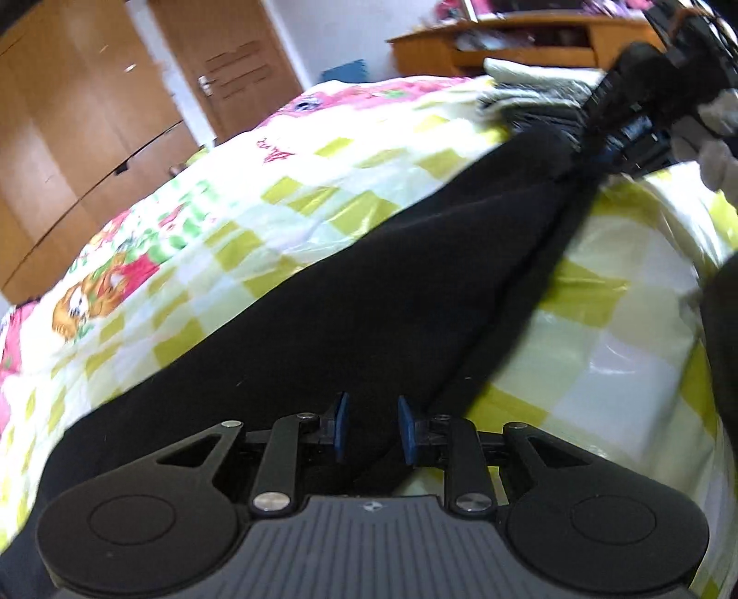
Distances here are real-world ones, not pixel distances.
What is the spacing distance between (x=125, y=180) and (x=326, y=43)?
5.589 feet

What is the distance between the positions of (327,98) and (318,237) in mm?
988

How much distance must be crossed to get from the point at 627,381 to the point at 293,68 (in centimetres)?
310.8

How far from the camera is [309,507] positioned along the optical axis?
5.8cm

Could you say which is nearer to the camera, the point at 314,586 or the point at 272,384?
the point at 314,586

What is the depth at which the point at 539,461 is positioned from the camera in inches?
2.70

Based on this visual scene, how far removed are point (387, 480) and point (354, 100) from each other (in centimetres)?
88.4

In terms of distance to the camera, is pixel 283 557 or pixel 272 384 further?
pixel 272 384

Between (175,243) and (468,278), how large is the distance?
1.569 feet

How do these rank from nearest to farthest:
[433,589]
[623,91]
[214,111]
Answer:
[433,589] → [623,91] → [214,111]

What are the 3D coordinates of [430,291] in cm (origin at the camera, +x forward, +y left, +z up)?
(18.2, -3.2, 1.4)

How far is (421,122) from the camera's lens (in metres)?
0.448

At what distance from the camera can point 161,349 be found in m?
0.272

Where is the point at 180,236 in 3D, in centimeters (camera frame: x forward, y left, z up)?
(48.5, 30.8, 13.3)

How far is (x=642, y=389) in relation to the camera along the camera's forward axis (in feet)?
0.408

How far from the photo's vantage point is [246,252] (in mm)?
351

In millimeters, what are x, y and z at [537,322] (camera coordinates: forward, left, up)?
(175, -93, -2)

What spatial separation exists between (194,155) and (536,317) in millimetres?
2095

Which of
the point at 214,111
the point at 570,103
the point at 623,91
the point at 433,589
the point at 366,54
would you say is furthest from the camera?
the point at 214,111

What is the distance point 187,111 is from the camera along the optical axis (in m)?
1.928

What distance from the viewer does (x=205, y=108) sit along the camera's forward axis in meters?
2.011

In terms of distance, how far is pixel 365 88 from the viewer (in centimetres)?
90.4

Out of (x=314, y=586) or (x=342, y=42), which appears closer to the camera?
(x=314, y=586)
